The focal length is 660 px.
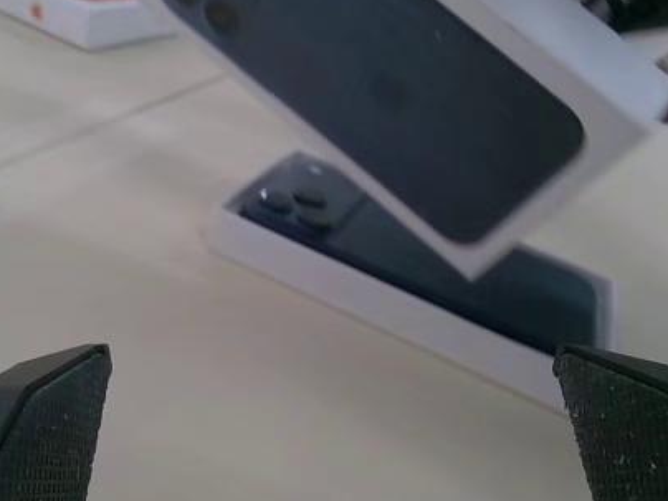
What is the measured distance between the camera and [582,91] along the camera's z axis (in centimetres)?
18.0

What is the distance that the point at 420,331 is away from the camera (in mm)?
281

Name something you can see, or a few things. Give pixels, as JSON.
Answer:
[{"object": "boxed phone", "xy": [473, 285]}]

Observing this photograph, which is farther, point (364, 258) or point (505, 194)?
point (364, 258)

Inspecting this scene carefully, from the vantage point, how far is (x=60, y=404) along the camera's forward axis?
0.255 feet

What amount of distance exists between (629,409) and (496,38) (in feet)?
0.410

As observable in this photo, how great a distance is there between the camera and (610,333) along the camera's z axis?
35.4 cm

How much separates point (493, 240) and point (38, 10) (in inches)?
15.90

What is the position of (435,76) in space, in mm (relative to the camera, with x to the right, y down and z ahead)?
(29, -50, 196)

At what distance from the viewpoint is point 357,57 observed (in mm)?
202

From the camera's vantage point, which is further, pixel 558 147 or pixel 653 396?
pixel 558 147

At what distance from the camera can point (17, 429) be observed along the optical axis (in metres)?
0.065

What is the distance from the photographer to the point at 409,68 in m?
0.198

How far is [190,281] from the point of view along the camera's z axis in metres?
0.288

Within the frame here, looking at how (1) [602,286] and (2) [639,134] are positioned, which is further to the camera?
(1) [602,286]

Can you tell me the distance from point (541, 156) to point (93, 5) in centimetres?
38.0

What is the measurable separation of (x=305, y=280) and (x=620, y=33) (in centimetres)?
14.9

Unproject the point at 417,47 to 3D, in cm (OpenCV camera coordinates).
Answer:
(2.3, -5.8, 19.4)
